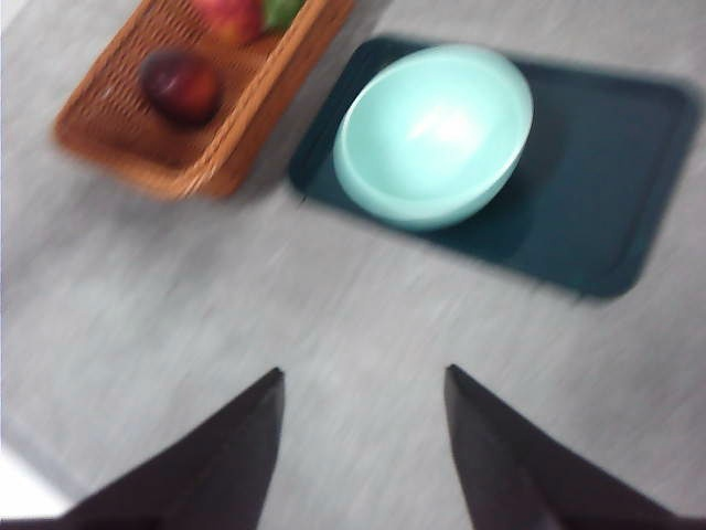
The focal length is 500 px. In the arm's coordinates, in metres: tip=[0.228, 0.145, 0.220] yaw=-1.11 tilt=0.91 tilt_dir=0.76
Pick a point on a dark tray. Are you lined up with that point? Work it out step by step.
Dark tray: at (571, 221)
Going straight down, the gripper lands at: (480, 466)
Gap right in the picture: about 0.073 m
Gap up in the picture: about 0.143 m
Picture right, in the arm's axes = (cos(yaw), sin(yaw)) = (cos(-1.11), sin(-1.11)) = (0.445, -0.896)
Picture up, in the arm's axes = (-sin(yaw), cos(yaw)) = (0.896, 0.445)
Move = gap right * picture right + gap up * picture up = 0.073 * (0.445, -0.896) + 0.143 * (0.896, 0.445) = (0.161, -0.002) m
Goal = tip + move = (0.228, 0.145) + (0.161, -0.002) = (0.389, 0.143) m
Distance to move = sqrt(0.161^2 + (-0.002)^2) = 0.161 m
Lined up (within 0.02 m)? 0.161 >= 0.02, so no
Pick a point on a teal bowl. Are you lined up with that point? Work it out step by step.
Teal bowl: at (432, 137)
Going straight down, the gripper lands at: (480, 466)
Gap right in the picture: about -0.008 m
Gap up in the picture: about 0.225 m
Picture right, in the arm's axes = (cos(yaw), sin(yaw)) = (cos(-1.11), sin(-1.11)) = (0.445, -0.896)
Picture up, in the arm's axes = (-sin(yaw), cos(yaw)) = (0.896, 0.445)
Move = gap right * picture right + gap up * picture up = -0.008 * (0.445, -0.896) + 0.225 * (0.896, 0.445) = (0.198, 0.107) m
Goal = tip + move = (0.228, 0.145) + (0.198, 0.107) = (0.426, 0.252) m
Distance to move = sqrt(0.198^2 + 0.107^2) = 0.225 m
Lined up (within 0.02 m)? 0.225 >= 0.02, so no
